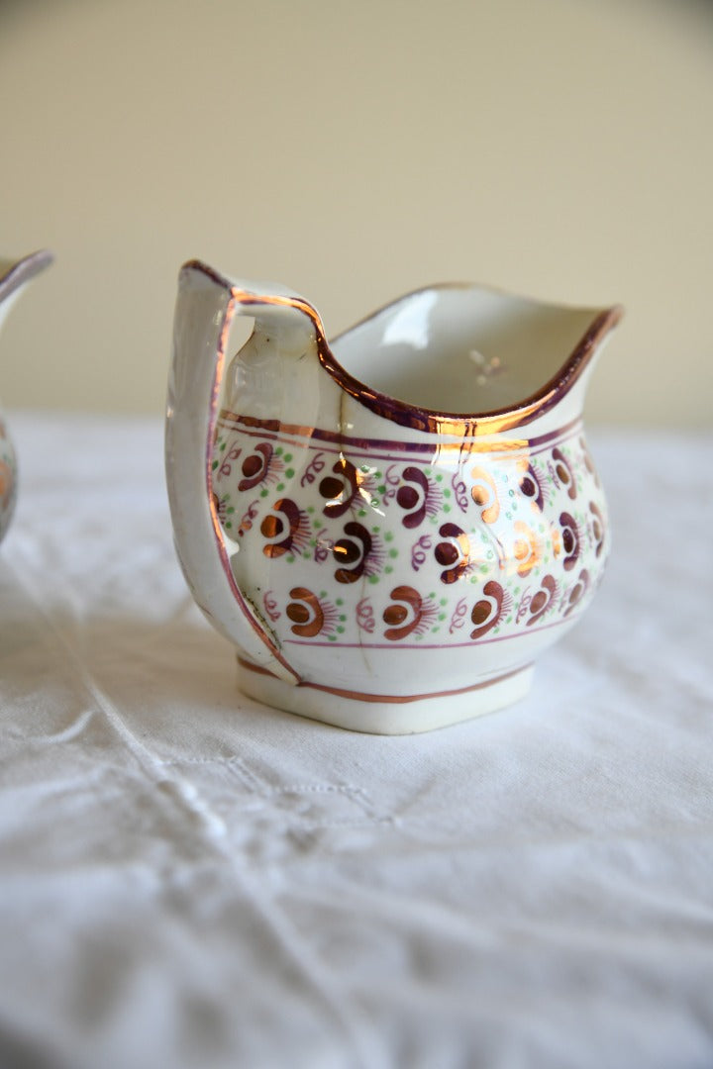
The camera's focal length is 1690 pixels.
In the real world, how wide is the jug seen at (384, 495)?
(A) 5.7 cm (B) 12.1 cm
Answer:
(B) 12.1 cm
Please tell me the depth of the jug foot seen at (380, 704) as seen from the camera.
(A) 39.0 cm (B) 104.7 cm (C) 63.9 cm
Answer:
(A) 39.0 cm
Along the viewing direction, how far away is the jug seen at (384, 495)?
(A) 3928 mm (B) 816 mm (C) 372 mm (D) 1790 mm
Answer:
(C) 372 mm
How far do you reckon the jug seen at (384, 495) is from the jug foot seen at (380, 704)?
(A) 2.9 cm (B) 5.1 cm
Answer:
(B) 5.1 cm
